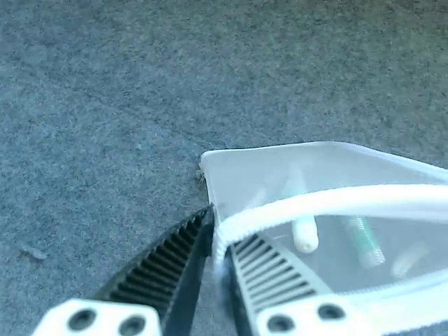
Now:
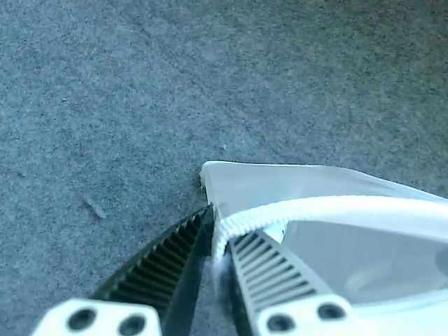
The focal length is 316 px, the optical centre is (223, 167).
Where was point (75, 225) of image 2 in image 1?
[20, 275]
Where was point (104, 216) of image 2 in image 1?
[44, 257]
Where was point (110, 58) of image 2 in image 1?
[0, 102]
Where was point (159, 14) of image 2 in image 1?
[34, 42]
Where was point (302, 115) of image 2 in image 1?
[205, 89]
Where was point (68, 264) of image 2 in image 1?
[26, 314]
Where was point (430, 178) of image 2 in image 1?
[341, 104]
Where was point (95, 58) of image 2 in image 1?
out of view
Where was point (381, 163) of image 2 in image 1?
[291, 107]
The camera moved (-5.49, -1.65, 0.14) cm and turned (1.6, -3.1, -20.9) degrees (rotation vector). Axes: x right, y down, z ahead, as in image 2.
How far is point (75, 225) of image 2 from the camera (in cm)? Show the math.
Match in image 1: (20, 275)
Lens distortion: small
Without the rotation = (20, 275) rotated by (-1.6, 3.1, 20.9) degrees = (16, 206)
Disparity in x = 16 - 75 = -59 px
Pixels from centre = 16 - 223 = -207 px
Depth = (focal length * move right - pixels from centre * move ahead) / disparity = (316 * (-5.49) - (-207) * 0.14) / (-59) = (-1734.84 - (-28.98)) / (-59) = -1705.86 / (-59) = 28.9 cm
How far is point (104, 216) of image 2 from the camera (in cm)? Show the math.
Match in image 1: (44, 257)
Lens distortion: small
Without the rotation = (44, 257) rotated by (-1.6, 3.1, 20.9) degrees = (44, 198)
Disparity in x = 44 - 104 = -60 px
Pixels from centre = 44 - 223 = -179 px
Depth = (focal length * move right - pixels from centre * move ahead) / disparity = (316 * (-5.49) - (-179) * 0.14) / (-60) = (-1734.84 - (-25.06)) / (-60) = -1709.78 / (-60) = 28.5 cm
